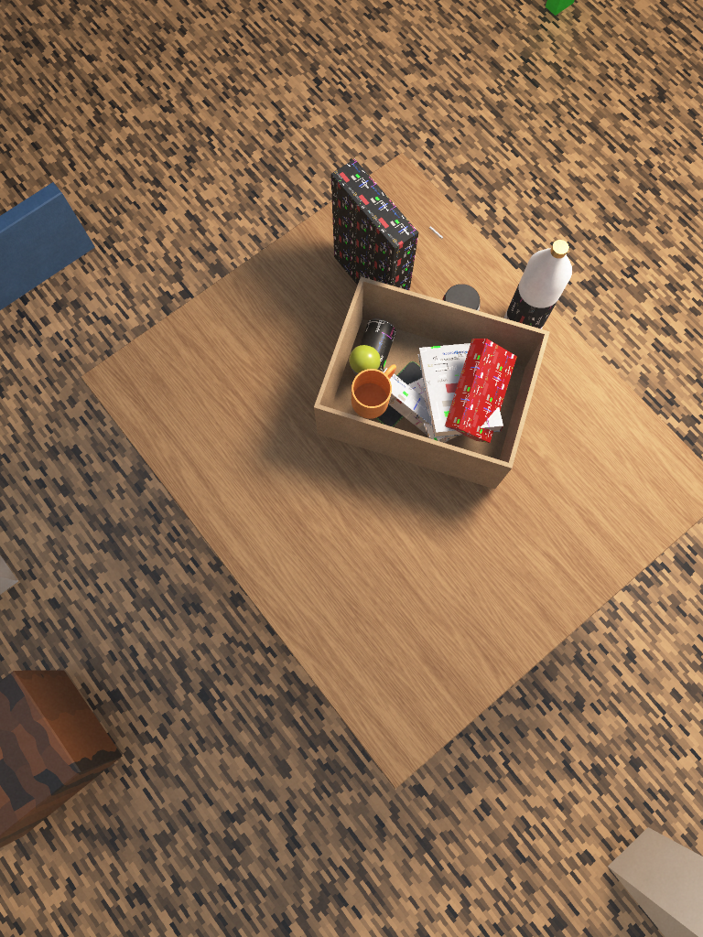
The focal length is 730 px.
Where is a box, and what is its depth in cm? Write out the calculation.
Location: (481, 389)
Endpoints: (466, 435), (495, 344)
Size in the image = √((495 − 466)² + (435 − 344)²) = 96 px
True size ≈ 19.2 cm
Depth = focal length × true size ÷ size in the image = 730 × 19.2 ÷ 96 = 146.0 cm
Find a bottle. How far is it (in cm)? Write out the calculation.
Location: (541, 285)
Endpoints: (522, 274), (562, 291)
Size in the image = √((562 − 522)² + (291 − 274)²) = 43 px
True size ≈ 8.4 cm
Depth = focal length × true size ÷ size in the image = 730 × 8.4 ÷ 43 = 142.6 cm
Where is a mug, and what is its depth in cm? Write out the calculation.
Location: (372, 392)
Endpoints: (366, 418), (375, 370)
Size in the image = √((375 − 366)² + (418 − 370)²) = 49 px
True size ≈ 9.6 cm
Depth = focal length × true size ÷ size in the image = 730 × 9.6 ÷ 49 = 143.0 cm
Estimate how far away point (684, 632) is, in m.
2.281
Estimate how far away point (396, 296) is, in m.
1.516
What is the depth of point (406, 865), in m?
2.108
